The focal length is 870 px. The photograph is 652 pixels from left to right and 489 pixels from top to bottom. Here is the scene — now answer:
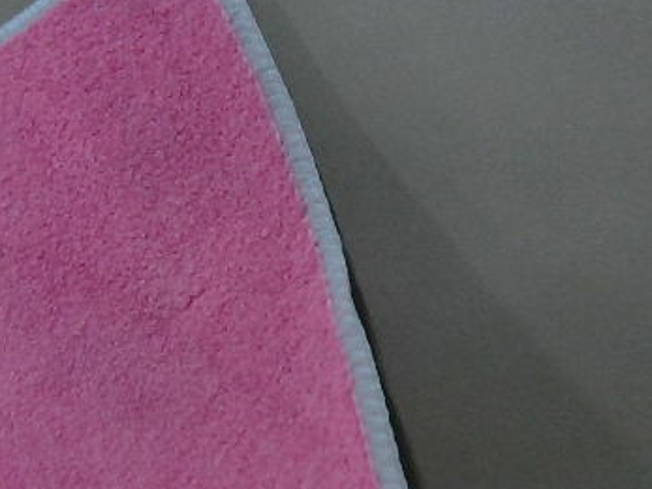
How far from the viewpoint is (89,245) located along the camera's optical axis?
0.250m

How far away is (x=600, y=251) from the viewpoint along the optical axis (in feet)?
0.684

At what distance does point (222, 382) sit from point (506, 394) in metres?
0.074

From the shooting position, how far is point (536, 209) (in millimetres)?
215

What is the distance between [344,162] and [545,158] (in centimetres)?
5.3

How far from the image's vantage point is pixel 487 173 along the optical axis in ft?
0.723

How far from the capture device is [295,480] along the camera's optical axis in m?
0.219

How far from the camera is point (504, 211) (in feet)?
0.715

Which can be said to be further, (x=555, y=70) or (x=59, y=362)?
(x=59, y=362)

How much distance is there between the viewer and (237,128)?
0.790ft

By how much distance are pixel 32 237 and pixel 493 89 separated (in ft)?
0.449

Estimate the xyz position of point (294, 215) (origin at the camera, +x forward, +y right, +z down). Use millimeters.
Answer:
(232, -8, -8)

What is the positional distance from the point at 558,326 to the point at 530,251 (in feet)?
0.066

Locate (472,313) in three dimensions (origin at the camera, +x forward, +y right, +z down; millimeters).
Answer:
(217, 37, 17)

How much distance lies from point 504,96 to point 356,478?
104 mm

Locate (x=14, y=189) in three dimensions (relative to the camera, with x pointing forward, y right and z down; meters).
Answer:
(0.262, -0.091, -0.016)

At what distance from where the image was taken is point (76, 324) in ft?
0.811

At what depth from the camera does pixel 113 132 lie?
0.253 meters

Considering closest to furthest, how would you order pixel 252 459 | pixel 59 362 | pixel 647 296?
pixel 647 296 < pixel 252 459 < pixel 59 362

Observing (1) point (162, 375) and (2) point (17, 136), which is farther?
(2) point (17, 136)

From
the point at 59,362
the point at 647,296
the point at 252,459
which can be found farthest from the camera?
the point at 59,362

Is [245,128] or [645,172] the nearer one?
[645,172]

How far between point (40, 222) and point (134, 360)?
0.051m
